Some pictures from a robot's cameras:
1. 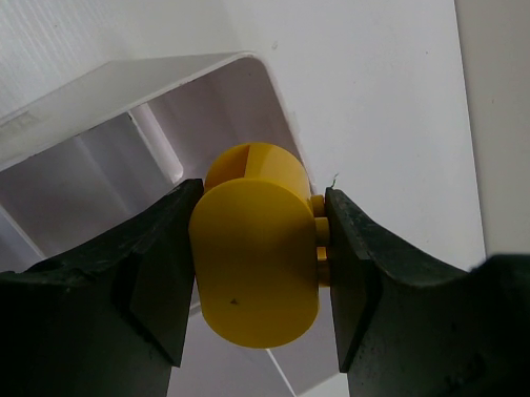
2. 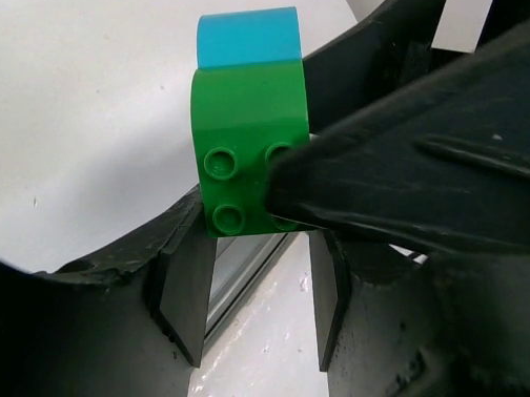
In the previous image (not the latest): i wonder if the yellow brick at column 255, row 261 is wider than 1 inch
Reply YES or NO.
YES
